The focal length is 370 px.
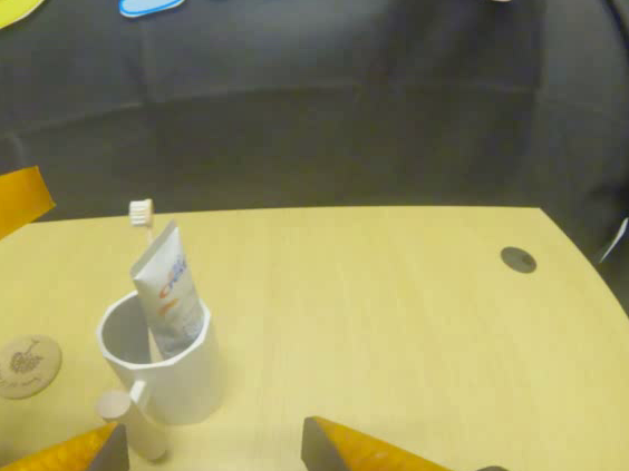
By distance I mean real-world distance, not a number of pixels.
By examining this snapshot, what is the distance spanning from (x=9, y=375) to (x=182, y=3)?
599mm

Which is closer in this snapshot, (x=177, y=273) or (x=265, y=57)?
(x=177, y=273)

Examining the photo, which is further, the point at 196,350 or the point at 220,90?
the point at 220,90

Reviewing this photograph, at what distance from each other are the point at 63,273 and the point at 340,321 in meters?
0.373

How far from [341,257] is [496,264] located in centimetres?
21.7

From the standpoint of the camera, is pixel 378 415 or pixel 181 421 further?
pixel 378 415

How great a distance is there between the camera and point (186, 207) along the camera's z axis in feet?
1.910

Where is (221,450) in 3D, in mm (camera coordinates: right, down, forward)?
(-60, 188, 224)

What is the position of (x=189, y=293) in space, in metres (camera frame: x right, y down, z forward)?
(-0.073, 0.039, 0.199)

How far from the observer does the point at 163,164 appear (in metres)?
0.540

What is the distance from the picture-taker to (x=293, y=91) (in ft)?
1.591

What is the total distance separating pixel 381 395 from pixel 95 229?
19.68 inches

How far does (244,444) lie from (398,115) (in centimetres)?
50.4

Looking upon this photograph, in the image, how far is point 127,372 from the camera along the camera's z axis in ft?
0.615

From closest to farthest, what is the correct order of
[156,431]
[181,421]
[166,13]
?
[156,431]
[181,421]
[166,13]

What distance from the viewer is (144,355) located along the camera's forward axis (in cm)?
25.6

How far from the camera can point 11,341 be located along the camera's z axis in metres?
0.279

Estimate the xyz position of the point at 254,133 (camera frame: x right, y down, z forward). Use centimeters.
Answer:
(-8.2, -17.6, 51.8)

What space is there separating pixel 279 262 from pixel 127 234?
24.8cm

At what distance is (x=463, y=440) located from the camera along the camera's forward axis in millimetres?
236

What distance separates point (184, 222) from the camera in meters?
0.525

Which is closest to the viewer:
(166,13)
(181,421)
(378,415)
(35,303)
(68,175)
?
(181,421)

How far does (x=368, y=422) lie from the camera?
256 millimetres
